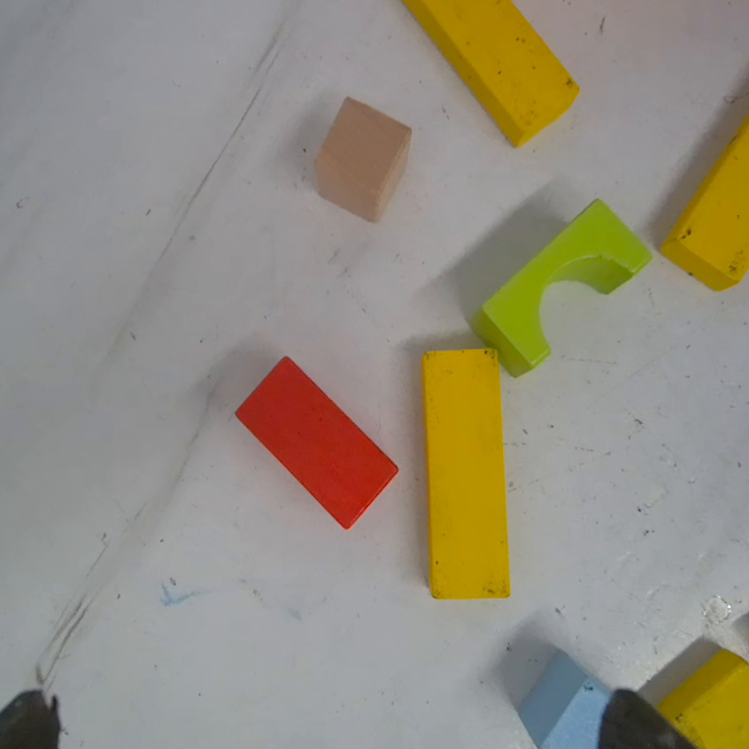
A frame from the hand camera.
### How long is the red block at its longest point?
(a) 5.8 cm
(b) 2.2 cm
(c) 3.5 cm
(a) 5.8 cm

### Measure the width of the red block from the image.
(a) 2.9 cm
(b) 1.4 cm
(a) 2.9 cm

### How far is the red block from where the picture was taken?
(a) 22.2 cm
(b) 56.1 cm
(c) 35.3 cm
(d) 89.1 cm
(a) 22.2 cm

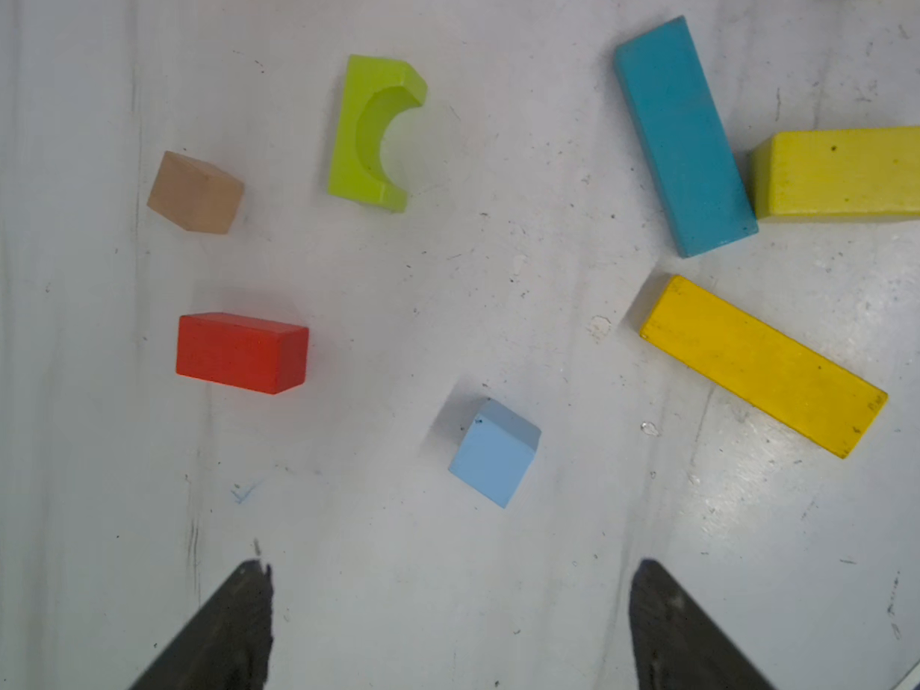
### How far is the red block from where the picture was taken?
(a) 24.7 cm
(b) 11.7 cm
(a) 24.7 cm

